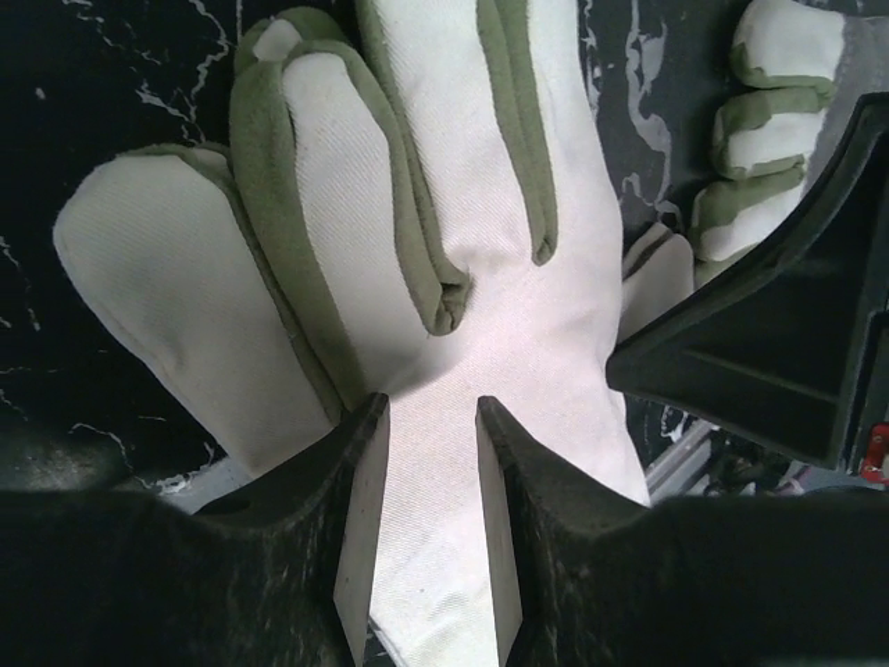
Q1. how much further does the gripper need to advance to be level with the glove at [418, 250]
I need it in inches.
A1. 0.6

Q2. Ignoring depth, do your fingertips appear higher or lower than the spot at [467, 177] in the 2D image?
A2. lower

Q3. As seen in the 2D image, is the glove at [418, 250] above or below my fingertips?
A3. above

